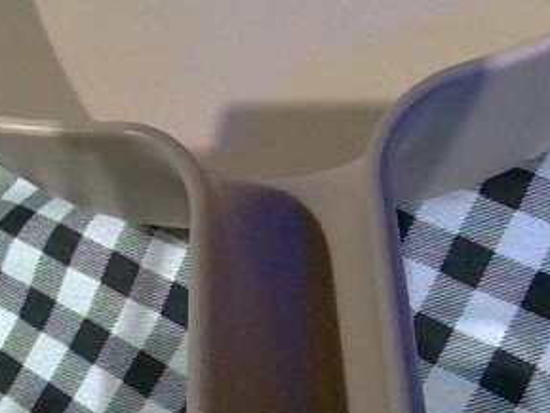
How far from pixel (x=307, y=177) is the beige plastic dustpan at (x=345, y=6)? Round it.
=> 3 inches
Which lies at a shorter distance from the camera: the beige plastic dustpan at (x=345, y=6) or pixel (x=307, y=177)?
=> pixel (x=307, y=177)
What is the Euclidean distance between pixel (x=450, y=375) and pixel (x=210, y=196)? Round it.
=> 4 inches
How far is it from pixel (x=353, y=8) over to pixel (x=235, y=238)? Round it.
=> 4 inches
Pixel (x=177, y=39) closer than 6.3 inches to the lens? Reply YES or NO.
=> NO
